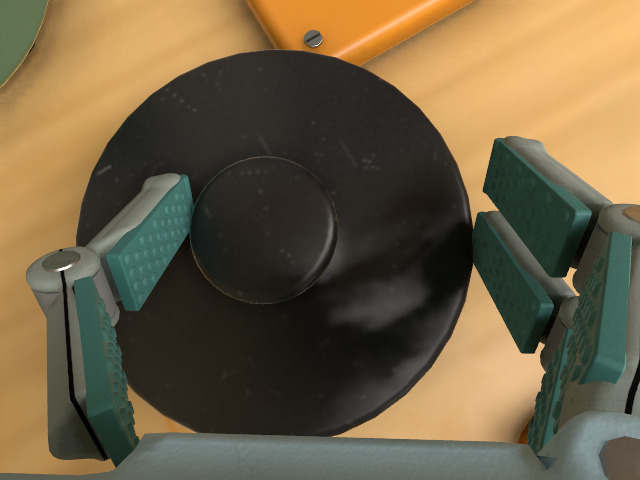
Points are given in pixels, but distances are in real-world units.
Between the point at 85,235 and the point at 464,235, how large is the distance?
13.8 cm

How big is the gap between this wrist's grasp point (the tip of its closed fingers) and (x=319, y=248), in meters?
0.013

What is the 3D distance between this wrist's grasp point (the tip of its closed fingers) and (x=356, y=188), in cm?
1.8

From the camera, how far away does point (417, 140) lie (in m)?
0.146

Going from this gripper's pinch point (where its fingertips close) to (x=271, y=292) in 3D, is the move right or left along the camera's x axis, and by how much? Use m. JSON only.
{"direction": "left", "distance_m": 0.020}

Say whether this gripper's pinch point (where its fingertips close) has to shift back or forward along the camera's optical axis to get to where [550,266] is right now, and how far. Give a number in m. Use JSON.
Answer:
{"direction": "back", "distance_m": 0.037}

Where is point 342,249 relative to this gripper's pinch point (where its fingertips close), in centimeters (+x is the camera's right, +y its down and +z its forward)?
(0.3, 1.2, 1.0)

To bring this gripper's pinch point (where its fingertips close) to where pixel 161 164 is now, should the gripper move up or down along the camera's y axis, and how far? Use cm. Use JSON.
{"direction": "up", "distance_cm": 1.9}

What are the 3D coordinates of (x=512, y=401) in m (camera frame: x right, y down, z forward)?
(0.087, 0.073, 0.182)

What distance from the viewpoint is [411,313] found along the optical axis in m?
0.138

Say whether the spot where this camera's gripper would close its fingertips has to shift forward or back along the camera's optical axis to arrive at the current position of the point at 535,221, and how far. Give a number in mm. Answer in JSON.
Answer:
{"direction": "back", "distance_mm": 30}

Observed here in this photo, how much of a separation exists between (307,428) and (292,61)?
0.133 metres

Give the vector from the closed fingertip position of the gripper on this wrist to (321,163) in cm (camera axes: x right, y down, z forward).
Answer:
(-0.4, -1.9, 1.5)

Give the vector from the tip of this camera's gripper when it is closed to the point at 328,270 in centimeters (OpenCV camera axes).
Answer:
(-0.2, 2.0, 0.8)

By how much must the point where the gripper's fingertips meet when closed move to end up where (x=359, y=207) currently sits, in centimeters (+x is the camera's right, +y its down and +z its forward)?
(0.9, -0.2, 1.2)

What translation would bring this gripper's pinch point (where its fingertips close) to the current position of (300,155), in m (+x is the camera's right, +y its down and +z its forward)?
(-0.012, -0.022, 0.016)

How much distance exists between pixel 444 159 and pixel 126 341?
0.131 meters

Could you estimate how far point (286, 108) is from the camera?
150 millimetres

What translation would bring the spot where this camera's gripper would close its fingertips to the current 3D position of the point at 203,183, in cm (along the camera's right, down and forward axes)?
(-4.7, -1.2, 1.6)

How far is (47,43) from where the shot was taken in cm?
21.8
